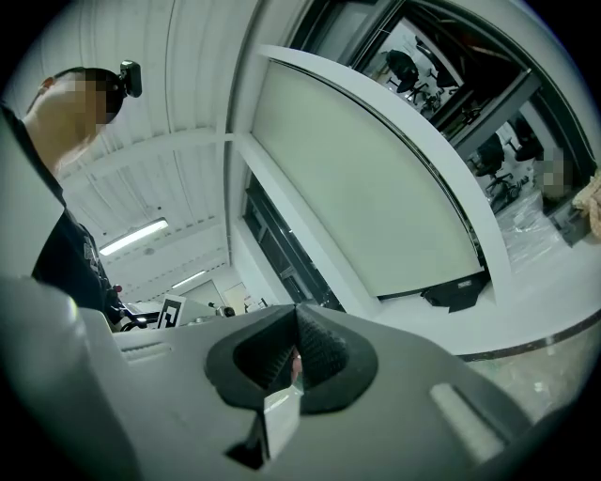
Query: Are the camera and the blind at (376, 188) less than 100 centimeters apart? (yes/no)
Result: Yes.
Query: From the camera, how far is the spot at (295, 290) (cm)? Round it.
Result: 227
Query: Where along the depth axis is the spot at (417, 195), counting from the camera (cm)? Round it.
Result: 51
Query: Give me the range from the camera to the spot at (293, 184). [cm] Round it.
Result: 111
Query: Estimate the distance from the camera to the spot at (417, 173). [cm] Round it.
Result: 48
Query: distance from camera to the spot at (387, 181) (cm)? Round it.
Result: 59
Query: How distant is the blind at (376, 188) from the spot at (417, 173) (cm)? Round it.
Result: 21
Query: Is the spot at (271, 151) nearer the camera than the spot at (326, 203), or is it the reverse?
Result: spot at (326, 203)
